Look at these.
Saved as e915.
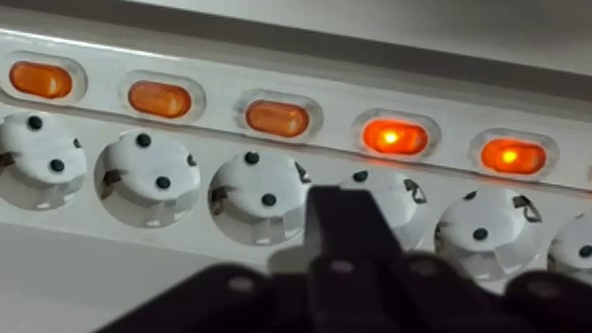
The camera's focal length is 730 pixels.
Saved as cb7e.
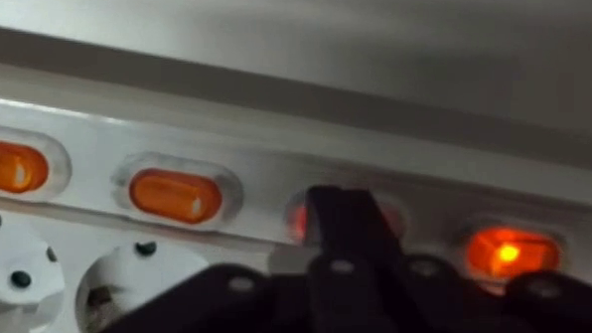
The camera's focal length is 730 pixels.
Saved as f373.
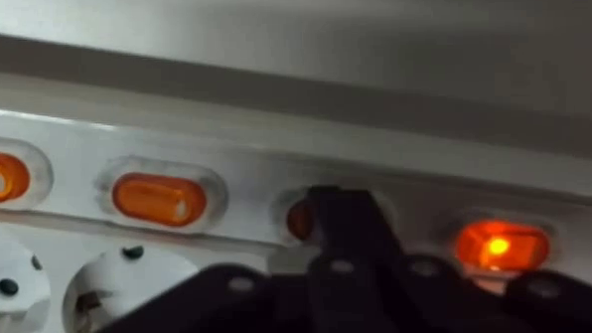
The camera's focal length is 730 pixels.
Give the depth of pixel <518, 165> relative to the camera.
Around 19.5 cm
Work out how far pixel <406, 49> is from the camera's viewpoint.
Around 20.0 cm
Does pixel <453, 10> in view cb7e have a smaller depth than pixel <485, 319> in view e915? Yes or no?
No
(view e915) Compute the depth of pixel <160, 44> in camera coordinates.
Around 25.8 cm
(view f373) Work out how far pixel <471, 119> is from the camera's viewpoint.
Around 21.0 cm
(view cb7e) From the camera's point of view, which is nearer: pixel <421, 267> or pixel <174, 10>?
Pixel <421, 267>
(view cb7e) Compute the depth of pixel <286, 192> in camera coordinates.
Around 17.8 cm
